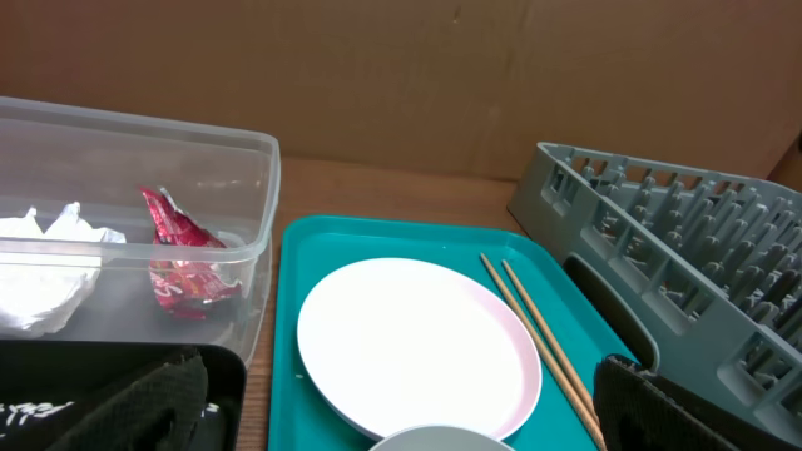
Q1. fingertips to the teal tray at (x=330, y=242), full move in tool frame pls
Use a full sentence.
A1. The hand-frame displacement from the fingertips to the teal tray at (x=330, y=242) is 0.075 m left, 0.129 m down and 0.302 m forward.

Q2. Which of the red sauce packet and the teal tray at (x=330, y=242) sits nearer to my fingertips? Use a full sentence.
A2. Measured against the red sauce packet and the teal tray, the gripper tips sit closer to the red sauce packet.

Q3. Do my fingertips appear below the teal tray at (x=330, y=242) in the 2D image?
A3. Yes.

